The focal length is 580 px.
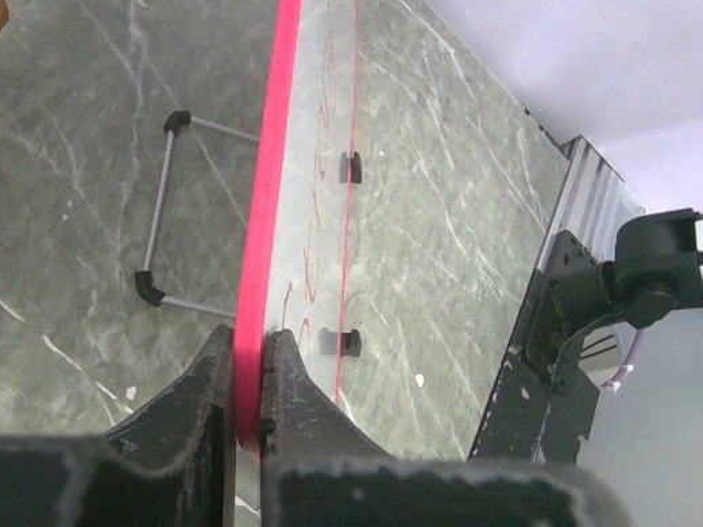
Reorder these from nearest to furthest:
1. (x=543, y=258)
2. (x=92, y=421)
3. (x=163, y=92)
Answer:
(x=92, y=421), (x=163, y=92), (x=543, y=258)

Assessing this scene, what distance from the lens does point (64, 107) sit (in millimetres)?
379

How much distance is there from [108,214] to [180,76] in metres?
0.141

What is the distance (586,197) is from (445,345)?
0.357 metres

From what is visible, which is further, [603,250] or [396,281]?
[603,250]

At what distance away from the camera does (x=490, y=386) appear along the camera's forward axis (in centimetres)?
54.6

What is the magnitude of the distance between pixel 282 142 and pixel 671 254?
48.2cm

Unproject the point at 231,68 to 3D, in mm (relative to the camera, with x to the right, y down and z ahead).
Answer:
(-102, -165, 484)

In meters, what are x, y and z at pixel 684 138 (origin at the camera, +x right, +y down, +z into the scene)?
(0.411, -0.156, 0.777)

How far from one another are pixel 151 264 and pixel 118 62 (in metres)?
0.161

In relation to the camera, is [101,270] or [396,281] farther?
[396,281]

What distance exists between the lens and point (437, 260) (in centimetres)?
56.4

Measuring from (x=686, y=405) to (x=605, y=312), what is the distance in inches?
10.17

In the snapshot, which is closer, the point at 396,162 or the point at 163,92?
the point at 163,92

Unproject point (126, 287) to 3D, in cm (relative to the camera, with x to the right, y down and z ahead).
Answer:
(-14.7, 1.6, 36.4)

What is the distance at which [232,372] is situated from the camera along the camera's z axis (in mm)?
110

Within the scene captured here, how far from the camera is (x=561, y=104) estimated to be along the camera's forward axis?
80.6 cm

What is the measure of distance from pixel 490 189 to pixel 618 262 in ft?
0.509

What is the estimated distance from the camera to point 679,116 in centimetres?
75.9

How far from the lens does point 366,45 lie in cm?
61.7

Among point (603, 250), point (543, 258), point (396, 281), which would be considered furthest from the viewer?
point (603, 250)

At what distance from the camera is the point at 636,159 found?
822mm

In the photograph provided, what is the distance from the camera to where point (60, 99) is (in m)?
0.380
